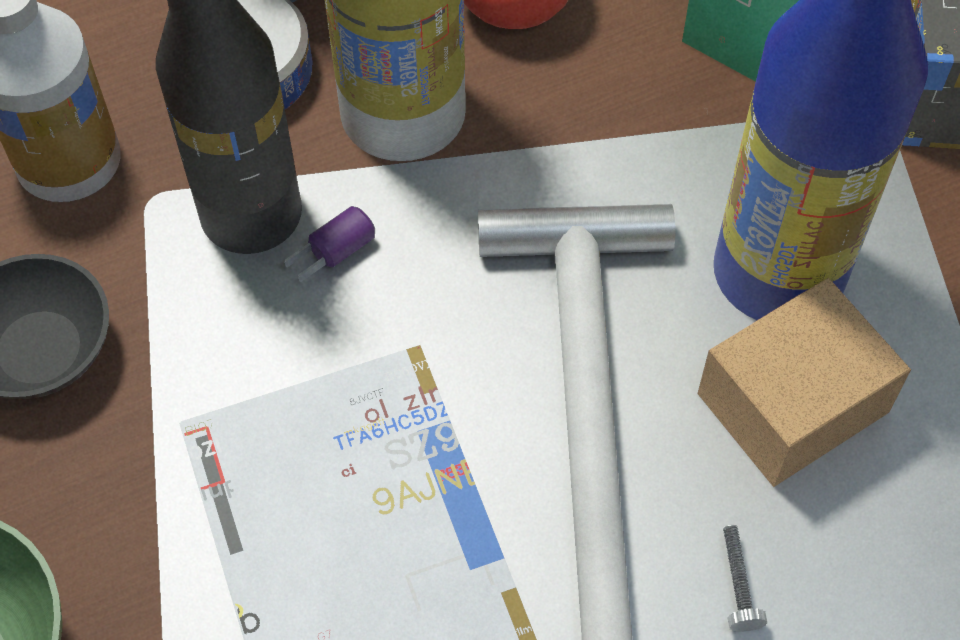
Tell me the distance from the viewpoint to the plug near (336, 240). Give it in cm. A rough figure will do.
87 centimeters

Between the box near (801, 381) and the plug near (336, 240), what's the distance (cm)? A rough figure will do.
27 centimeters

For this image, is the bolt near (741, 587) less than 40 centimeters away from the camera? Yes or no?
no

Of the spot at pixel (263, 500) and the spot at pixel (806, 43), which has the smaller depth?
the spot at pixel (806, 43)

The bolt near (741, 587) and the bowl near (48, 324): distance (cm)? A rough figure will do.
40 centimeters

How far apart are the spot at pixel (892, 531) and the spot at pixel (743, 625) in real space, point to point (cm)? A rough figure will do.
10 centimeters

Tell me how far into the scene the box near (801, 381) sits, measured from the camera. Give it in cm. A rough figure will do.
79 centimeters

